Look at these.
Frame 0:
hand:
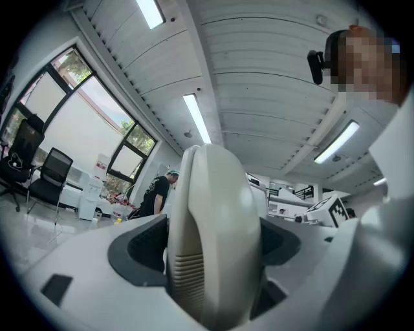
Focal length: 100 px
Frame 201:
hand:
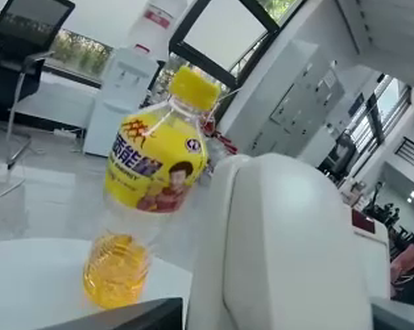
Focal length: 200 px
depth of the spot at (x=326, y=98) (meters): 2.14
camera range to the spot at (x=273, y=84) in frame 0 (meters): 0.99
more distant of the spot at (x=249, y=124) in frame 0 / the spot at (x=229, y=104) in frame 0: spot at (x=249, y=124) in frame 0
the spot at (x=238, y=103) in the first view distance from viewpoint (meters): 1.51
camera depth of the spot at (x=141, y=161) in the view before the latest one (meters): 2.79
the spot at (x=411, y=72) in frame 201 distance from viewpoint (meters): 1.72
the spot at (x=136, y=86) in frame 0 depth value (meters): 1.57
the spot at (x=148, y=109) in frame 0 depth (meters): 2.19
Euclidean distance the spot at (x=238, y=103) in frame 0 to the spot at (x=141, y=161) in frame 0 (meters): 3.13
